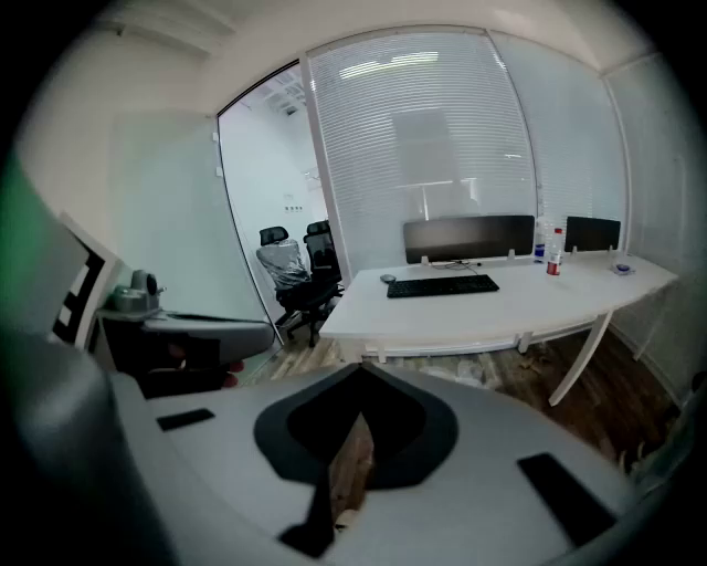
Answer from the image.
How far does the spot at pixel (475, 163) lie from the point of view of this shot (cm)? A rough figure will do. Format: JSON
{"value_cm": 68}

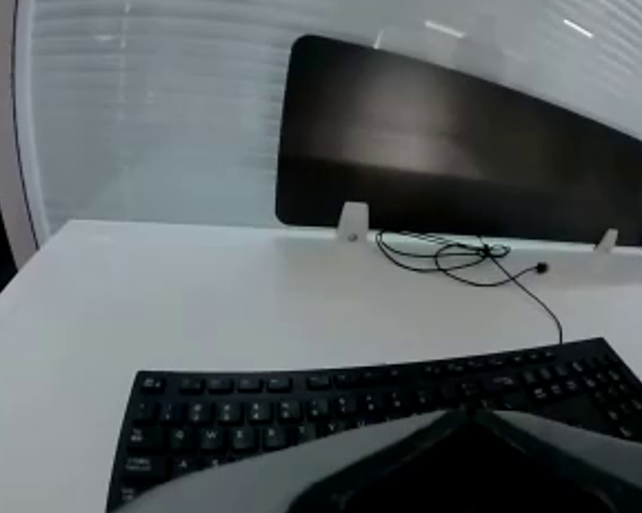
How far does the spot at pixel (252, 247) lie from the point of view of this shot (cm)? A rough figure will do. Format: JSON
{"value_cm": 45}

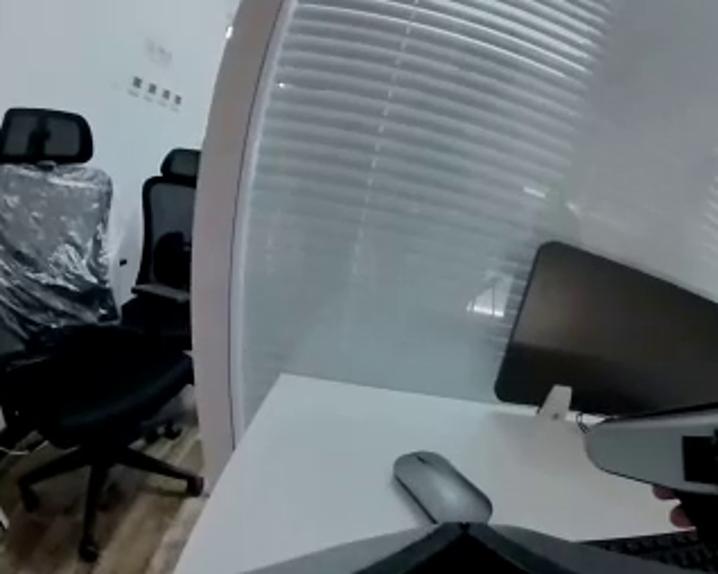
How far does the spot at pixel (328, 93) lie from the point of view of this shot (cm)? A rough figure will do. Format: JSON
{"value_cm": 43}

